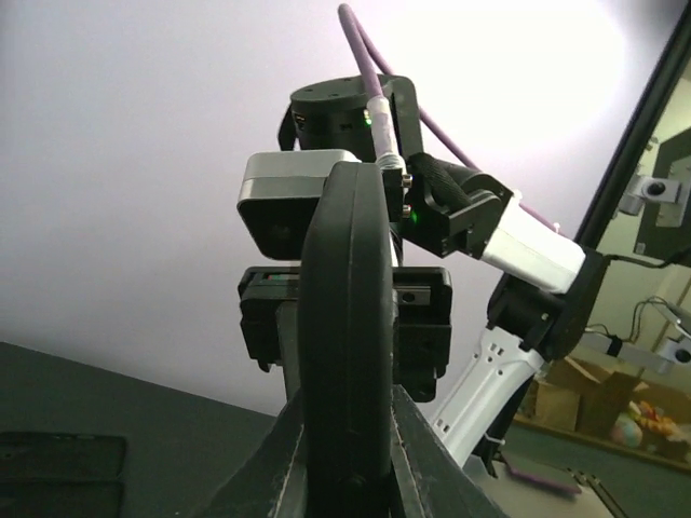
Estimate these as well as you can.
How should the TCP move vertically in its camera image, up or down, to point straight at the thick rounded case at (346, 324)? Answer in JSON.
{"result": "up"}
